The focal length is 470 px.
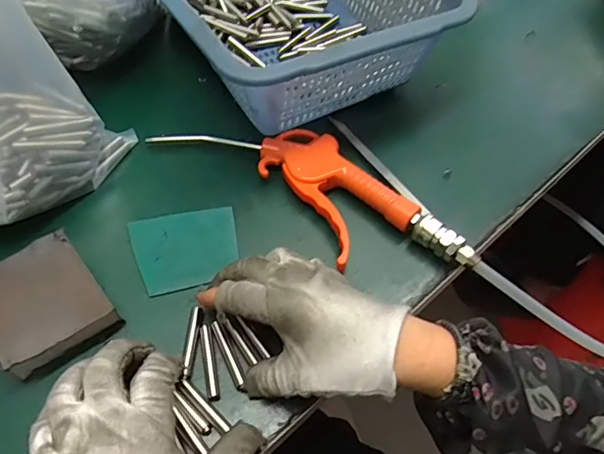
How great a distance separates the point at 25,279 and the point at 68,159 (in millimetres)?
96

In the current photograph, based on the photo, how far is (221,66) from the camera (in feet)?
1.159

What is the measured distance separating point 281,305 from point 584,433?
6.83 inches

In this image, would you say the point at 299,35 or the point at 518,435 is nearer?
the point at 518,435

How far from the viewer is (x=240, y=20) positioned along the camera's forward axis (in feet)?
1.644

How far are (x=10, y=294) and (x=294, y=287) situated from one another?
0.187 meters

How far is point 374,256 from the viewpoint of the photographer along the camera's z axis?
0.360 meters

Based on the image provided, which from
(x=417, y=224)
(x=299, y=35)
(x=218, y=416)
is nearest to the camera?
(x=218, y=416)

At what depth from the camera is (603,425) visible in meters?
0.249

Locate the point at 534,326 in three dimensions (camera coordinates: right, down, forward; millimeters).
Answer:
(473, 202, 966)

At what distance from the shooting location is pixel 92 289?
31.1 centimetres

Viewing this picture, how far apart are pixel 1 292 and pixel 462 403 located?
0.290 m

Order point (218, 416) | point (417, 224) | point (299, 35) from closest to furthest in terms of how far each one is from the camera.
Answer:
point (218, 416)
point (417, 224)
point (299, 35)

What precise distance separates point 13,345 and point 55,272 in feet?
0.168

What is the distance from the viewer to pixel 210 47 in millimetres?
356

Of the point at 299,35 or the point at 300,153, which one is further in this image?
the point at 299,35

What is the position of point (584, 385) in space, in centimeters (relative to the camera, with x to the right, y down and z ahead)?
(15.4, 8.6, 25.8)

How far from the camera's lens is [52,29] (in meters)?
0.424

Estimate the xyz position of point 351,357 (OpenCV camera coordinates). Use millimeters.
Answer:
(26, 69, 253)

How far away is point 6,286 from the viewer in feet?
1.016

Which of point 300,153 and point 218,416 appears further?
point 300,153

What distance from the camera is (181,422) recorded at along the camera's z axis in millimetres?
279

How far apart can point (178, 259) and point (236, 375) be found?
0.331 feet
